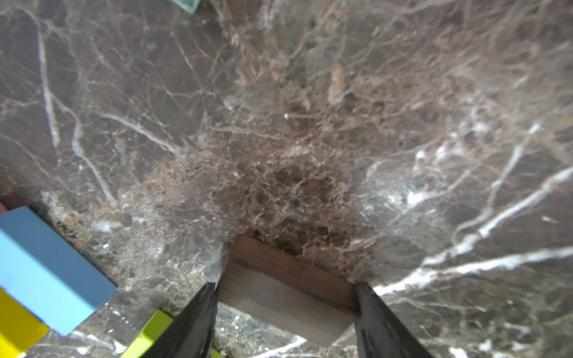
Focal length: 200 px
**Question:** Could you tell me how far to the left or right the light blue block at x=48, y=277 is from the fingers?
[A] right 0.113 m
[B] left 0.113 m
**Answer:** B

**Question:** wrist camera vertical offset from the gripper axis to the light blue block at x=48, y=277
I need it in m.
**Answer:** Up 0.006 m.

